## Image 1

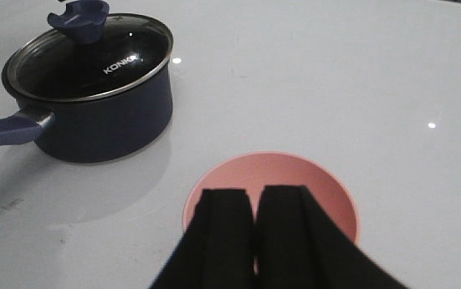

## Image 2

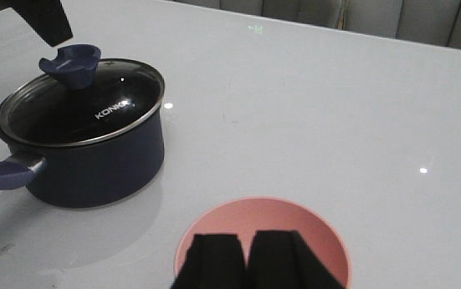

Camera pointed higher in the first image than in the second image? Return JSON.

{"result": "no"}

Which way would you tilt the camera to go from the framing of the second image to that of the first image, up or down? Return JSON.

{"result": "down"}

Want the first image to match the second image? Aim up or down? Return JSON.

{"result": "up"}

